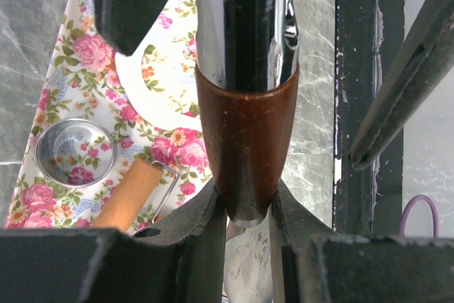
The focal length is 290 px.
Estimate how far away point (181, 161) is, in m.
0.311
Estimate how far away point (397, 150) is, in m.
0.420
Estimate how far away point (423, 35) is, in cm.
6.3
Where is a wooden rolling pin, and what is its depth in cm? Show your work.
Pixel: (117, 215)
Endpoints: (115, 190), (141, 208)
Size in pixels = sqrt((141 - 115)^2 + (208 - 190)^2) = 32 px
Physical size ≈ 2.9 cm
Depth = focal length * physical size / size in pixels = 290 * 2.9 / 32 = 26.3 cm
